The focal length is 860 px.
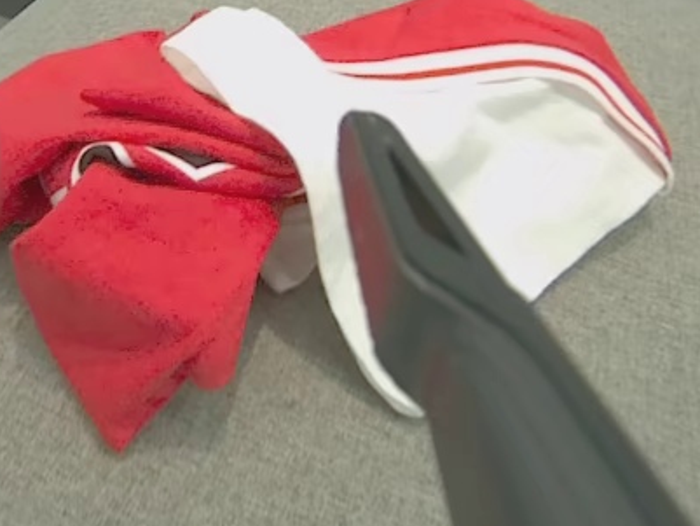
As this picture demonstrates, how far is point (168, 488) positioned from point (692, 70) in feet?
0.893

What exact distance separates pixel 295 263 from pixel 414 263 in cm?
16.0

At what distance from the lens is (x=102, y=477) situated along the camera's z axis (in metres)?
0.215

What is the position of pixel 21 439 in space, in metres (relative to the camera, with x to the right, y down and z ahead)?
(-0.083, 0.046, 0.217)

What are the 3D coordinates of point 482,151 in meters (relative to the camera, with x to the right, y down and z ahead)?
(0.039, -0.034, 0.265)

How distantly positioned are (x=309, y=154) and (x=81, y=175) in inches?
2.23

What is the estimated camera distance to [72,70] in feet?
0.734

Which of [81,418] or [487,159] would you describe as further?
[487,159]

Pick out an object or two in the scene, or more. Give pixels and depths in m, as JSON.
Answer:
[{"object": "garment", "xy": [142, 278], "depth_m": 0.198}]

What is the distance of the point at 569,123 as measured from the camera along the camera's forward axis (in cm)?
27.2

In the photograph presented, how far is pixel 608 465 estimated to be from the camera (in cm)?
7.6

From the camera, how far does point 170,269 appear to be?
0.201m

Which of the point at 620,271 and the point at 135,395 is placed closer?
the point at 135,395

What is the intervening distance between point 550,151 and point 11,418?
0.566ft

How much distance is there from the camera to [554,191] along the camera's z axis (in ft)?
0.894

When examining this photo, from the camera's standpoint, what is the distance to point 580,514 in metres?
0.073

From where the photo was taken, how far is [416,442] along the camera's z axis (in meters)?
0.237
